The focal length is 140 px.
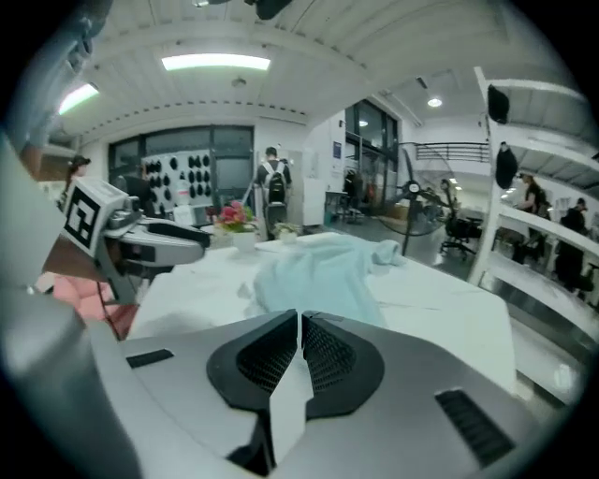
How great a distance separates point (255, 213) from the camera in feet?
10.48

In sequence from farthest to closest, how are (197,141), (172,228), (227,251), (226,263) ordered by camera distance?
(197,141)
(227,251)
(226,263)
(172,228)

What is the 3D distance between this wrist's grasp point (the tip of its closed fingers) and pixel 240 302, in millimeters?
168

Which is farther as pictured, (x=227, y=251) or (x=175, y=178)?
(x=175, y=178)

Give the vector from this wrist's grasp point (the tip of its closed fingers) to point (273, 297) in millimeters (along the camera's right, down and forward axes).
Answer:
(-40, 44, 132)

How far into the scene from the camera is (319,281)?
29.0 centimetres

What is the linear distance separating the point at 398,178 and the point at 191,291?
146.7 centimetres

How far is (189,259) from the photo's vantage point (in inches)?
5.79

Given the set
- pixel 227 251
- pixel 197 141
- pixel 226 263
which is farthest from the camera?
pixel 197 141

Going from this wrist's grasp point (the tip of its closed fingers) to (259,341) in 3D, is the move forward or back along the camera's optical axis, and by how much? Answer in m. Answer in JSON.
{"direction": "back", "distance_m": 0.037}

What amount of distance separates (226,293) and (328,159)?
3.90 m

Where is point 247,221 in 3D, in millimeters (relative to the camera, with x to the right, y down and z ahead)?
(-155, -62, 398)

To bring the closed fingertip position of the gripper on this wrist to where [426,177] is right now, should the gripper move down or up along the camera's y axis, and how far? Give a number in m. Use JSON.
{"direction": "up", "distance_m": 0.581}

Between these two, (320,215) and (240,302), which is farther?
(320,215)

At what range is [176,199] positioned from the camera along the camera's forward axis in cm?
203.9

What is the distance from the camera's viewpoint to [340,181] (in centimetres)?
365.0

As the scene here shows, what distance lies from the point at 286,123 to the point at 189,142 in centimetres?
219.3

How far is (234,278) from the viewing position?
30.0 centimetres

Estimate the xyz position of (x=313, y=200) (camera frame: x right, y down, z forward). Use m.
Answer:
(0.280, -0.914, 3.006)

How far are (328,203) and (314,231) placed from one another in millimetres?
1109

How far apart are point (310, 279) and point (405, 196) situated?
3.892ft

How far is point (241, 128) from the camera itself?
101.26 inches

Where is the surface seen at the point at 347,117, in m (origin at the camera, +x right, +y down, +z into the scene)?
(1.520, -4.017, 3.530)

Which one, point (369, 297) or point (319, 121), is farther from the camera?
point (319, 121)

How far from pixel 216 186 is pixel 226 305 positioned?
3.33 meters

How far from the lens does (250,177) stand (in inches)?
117.31

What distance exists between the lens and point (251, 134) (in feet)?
8.87
